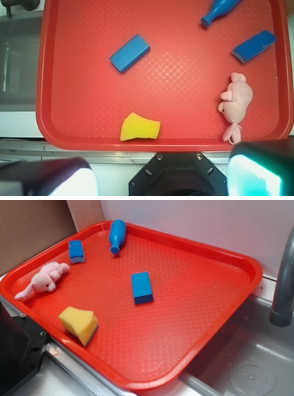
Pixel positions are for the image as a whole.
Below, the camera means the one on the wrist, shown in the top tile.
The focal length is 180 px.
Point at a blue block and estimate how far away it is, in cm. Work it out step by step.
Position in the image: (129, 53)
Edges: (114, 66), (145, 40)
Size in the image = sqrt((145 - 114)^2 + (66 - 40)^2) = 40 px
Real size ≈ 6.3 cm
Depth = focal length * real size / size in the image = 180 * 6.3 / 40 = 28.4 cm
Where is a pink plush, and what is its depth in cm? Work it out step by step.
Position in the image: (236, 103)
Edges: (224, 141), (242, 74)
Size in the image = sqrt((242 - 224)^2 + (141 - 74)^2) = 69 px
Real size ≈ 10.8 cm
Depth = focal length * real size / size in the image = 180 * 10.8 / 69 = 28.2 cm
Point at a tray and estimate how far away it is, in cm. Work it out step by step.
Position in the image: (163, 141)
Edges: (39, 61), (290, 61)
Size in the image = 290 - 39 = 251 px
Real size ≈ 41.4 cm
Depth = focal length * real size / size in the image = 180 * 41.4 / 251 = 29.7 cm
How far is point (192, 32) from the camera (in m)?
0.300
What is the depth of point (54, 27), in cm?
29.6
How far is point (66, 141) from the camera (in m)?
0.276
